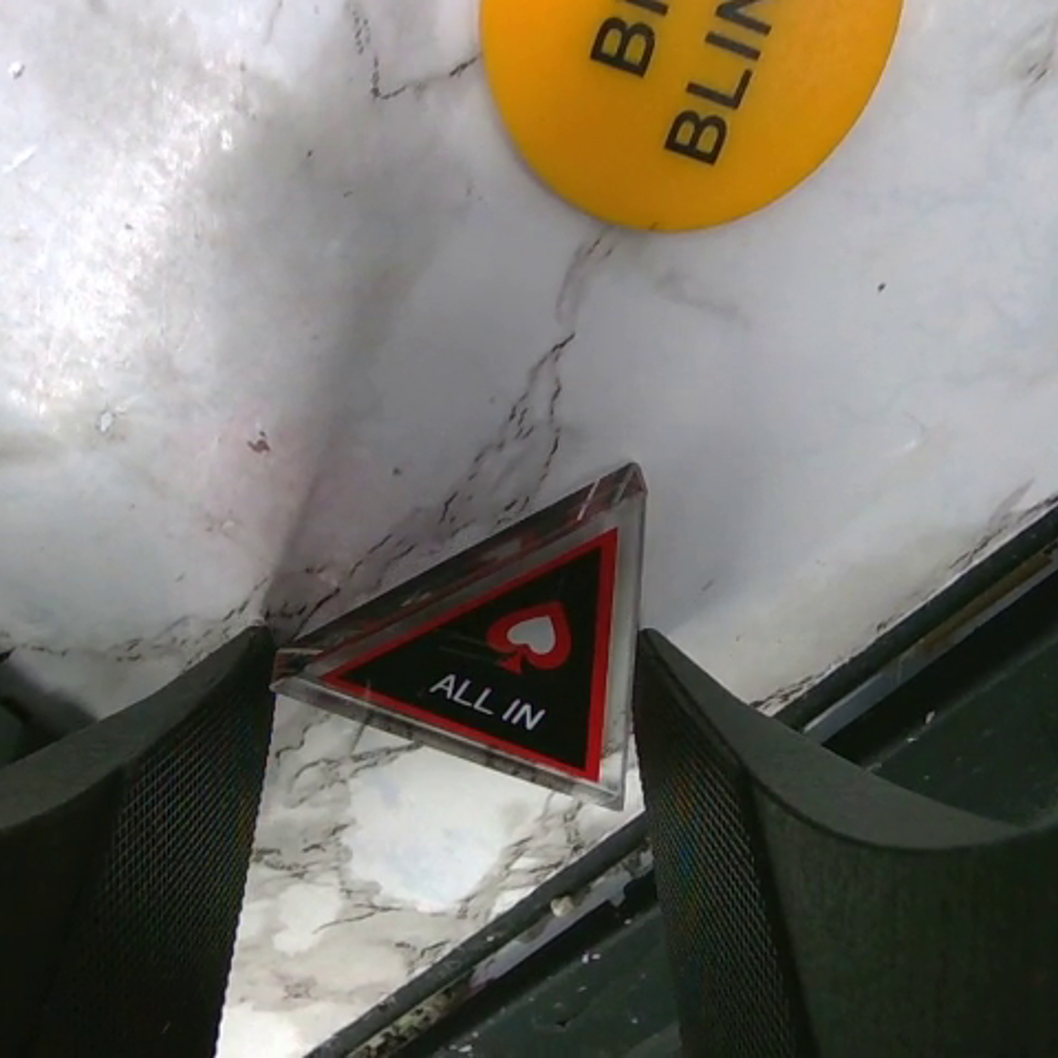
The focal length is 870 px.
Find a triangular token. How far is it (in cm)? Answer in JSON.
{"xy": [492, 660], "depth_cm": 14.7}
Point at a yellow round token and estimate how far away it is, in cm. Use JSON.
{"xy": [668, 115], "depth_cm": 10.5}
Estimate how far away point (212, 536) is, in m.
0.139
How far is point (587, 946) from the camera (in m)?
0.210
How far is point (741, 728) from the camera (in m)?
0.099
